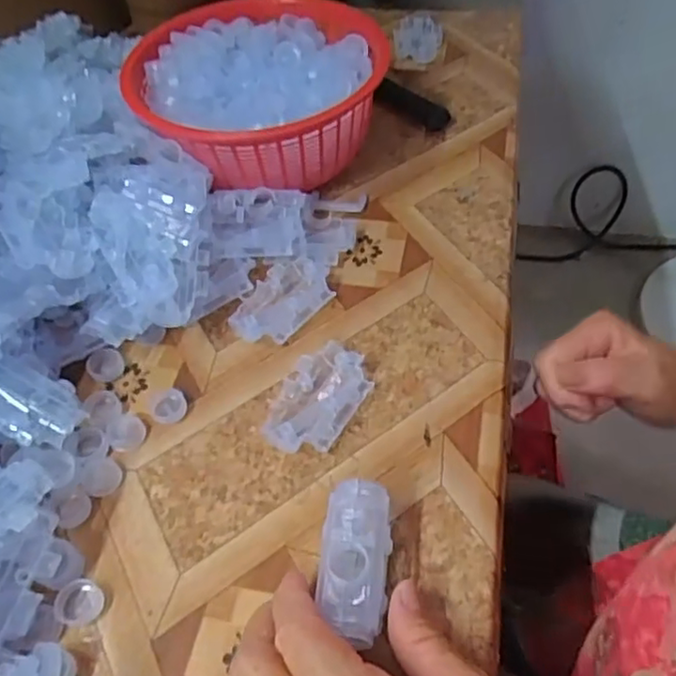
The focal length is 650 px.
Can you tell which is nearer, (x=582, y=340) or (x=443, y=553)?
(x=443, y=553)

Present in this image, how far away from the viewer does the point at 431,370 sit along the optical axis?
384mm

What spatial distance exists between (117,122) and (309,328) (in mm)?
200

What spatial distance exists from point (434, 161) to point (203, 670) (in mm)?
381

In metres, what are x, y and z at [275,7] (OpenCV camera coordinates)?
(-0.050, -0.277, 0.552)

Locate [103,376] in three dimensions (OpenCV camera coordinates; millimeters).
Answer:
(-140, 23, 404)

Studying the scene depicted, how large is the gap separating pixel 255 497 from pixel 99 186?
9.19 inches

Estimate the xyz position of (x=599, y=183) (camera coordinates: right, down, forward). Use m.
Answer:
(0.572, -0.336, 1.391)

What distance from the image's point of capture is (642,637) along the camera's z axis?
31.5 centimetres

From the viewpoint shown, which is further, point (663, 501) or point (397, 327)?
point (663, 501)

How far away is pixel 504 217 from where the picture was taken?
459mm

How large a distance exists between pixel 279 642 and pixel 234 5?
49.2 cm

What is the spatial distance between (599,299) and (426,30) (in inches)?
35.84

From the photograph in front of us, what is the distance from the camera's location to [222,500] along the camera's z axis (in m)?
0.35

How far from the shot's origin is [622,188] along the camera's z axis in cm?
139.3

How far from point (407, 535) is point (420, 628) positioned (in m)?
0.06

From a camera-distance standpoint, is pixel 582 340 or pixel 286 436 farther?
pixel 582 340

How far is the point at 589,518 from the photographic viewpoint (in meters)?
0.48

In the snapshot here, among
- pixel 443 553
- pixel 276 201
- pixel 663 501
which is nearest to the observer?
pixel 443 553

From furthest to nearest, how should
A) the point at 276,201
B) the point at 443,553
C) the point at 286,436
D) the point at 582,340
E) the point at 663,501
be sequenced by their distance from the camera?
1. the point at 663,501
2. the point at 276,201
3. the point at 582,340
4. the point at 286,436
5. the point at 443,553

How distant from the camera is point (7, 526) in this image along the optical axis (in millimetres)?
302

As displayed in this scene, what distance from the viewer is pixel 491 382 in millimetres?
372

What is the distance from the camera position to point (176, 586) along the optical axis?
32.0 cm
